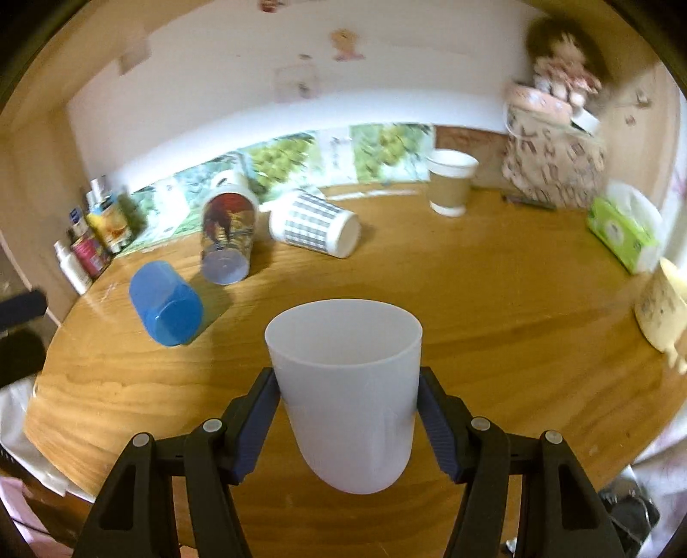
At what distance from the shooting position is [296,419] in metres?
0.10

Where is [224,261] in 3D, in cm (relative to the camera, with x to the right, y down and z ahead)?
(-13.2, -4.4, 26.0)

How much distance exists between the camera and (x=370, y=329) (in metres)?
0.10

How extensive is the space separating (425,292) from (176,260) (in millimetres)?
365

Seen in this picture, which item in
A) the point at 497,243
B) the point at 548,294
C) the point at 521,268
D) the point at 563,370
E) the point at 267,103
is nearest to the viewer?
the point at 563,370

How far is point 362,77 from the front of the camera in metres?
0.32

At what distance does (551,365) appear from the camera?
0.18 meters

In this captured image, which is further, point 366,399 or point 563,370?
point 563,370

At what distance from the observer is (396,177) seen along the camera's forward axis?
1.478 ft

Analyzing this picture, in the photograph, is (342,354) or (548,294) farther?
(548,294)

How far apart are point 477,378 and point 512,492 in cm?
9.5

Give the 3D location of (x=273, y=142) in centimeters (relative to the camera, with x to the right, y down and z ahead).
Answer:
(-13.5, -29.1, 40.4)

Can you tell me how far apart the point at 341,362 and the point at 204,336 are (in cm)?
21.5

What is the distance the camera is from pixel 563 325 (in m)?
0.20

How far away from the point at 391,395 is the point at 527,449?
0.168 feet

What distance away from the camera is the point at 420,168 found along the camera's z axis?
1.488ft

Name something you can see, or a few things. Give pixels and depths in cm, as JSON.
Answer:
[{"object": "wooden table", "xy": [494, 344], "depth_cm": 20.1}, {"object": "frosted white cup", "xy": [346, 386], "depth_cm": 8.0}]

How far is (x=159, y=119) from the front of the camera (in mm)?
319
